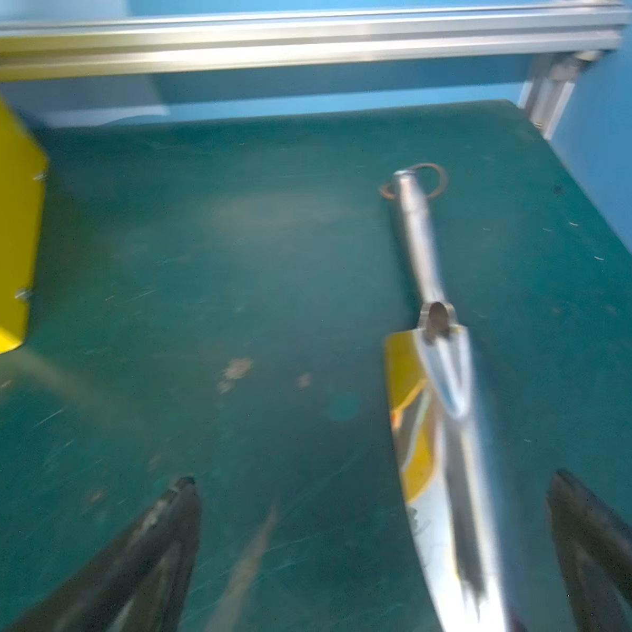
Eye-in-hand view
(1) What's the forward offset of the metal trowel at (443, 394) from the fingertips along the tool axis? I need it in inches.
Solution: 3.3 inches.
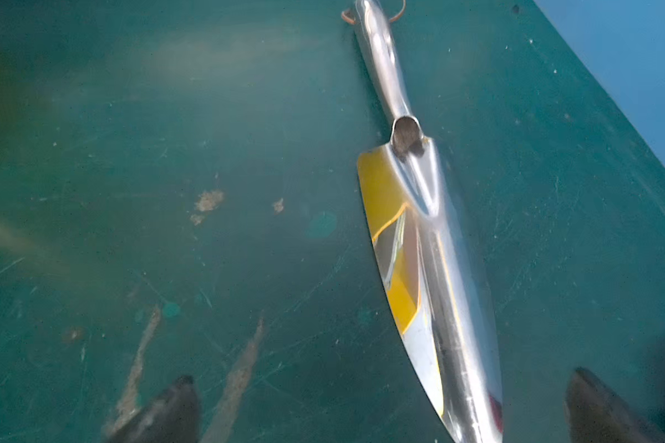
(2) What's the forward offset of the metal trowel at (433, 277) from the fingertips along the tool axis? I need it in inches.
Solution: 3.6 inches.
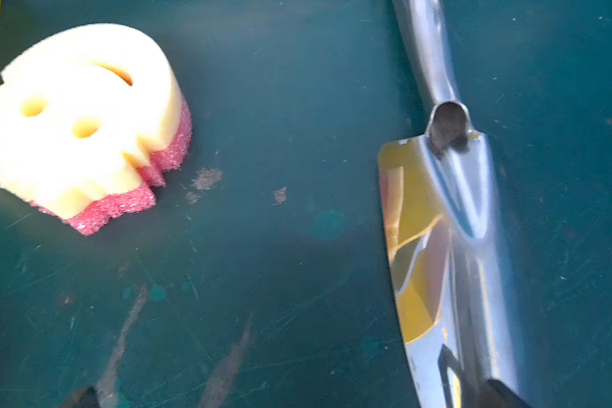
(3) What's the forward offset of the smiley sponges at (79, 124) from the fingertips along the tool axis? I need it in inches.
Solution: 4.8 inches.
